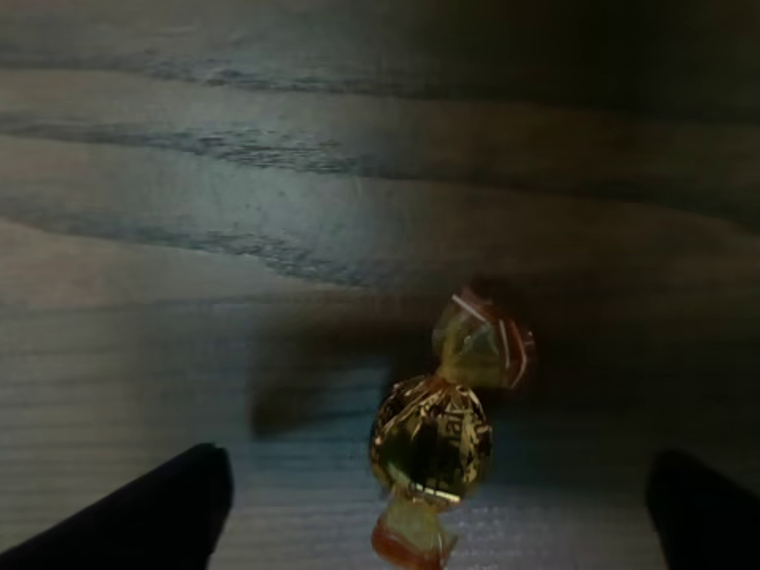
[request] Is the gold wrapped candy at (x=436, y=431) left or right of the gripper, and by how much?
[reply] 0.2 cm left
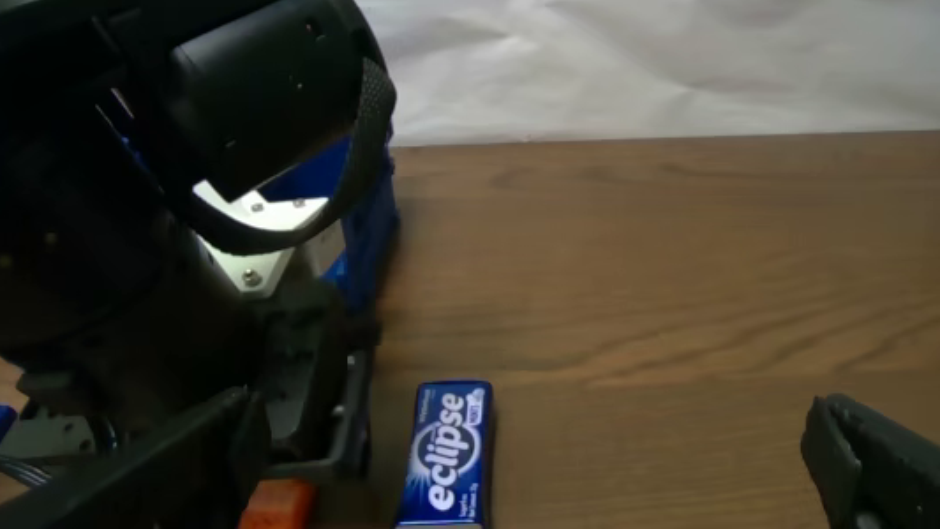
[request] Is the blue pack left or right of the gripper, and by how much?
A. 4.4 cm right B. 4.4 cm left
[reply] B
